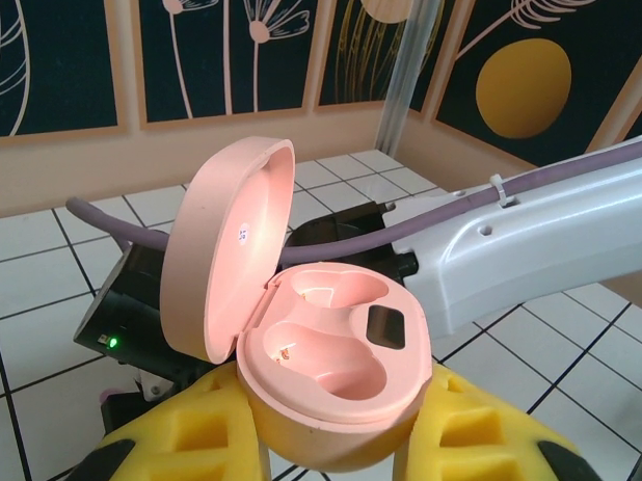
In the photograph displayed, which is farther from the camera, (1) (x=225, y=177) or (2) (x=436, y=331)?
(2) (x=436, y=331)

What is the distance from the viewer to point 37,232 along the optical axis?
55.0 cm

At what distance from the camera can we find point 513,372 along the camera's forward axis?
49.7 cm

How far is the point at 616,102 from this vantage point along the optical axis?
2.218 feet

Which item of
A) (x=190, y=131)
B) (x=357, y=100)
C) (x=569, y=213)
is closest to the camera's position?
(x=569, y=213)

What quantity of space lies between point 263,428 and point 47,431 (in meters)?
0.377

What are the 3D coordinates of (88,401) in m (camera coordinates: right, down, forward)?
(-0.216, 0.150, 0.375)

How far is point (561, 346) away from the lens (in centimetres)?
55.1

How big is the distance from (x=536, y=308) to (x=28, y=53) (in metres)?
0.760

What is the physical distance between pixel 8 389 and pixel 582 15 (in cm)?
93.5

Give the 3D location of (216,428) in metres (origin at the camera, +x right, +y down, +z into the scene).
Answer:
(-0.018, 0.032, 0.069)

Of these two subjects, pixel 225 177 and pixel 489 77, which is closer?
pixel 225 177

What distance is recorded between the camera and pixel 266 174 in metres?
0.103

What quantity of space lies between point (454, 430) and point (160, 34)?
651 mm

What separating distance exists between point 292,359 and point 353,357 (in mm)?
13

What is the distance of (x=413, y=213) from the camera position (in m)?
0.213

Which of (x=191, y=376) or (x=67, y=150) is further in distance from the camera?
(x=67, y=150)

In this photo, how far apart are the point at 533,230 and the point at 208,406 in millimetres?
161

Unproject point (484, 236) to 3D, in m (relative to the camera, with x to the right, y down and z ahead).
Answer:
(0.073, -0.002, 0.185)

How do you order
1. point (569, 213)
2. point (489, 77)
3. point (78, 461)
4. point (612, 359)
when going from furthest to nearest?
point (489, 77), point (612, 359), point (78, 461), point (569, 213)

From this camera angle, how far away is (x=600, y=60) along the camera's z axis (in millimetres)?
678

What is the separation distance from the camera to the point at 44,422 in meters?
0.352

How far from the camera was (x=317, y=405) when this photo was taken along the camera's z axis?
0.222ft
